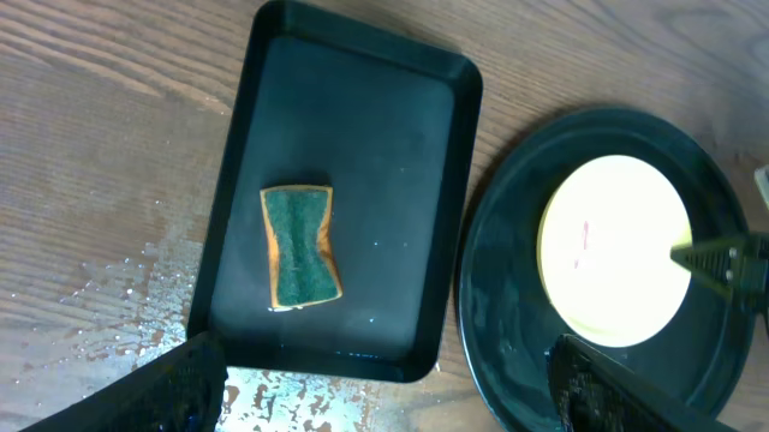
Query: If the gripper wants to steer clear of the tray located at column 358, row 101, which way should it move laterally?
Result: Right
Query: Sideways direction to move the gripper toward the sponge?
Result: Left
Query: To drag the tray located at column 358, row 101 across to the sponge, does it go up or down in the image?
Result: Down
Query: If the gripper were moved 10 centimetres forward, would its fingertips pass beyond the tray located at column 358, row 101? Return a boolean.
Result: False
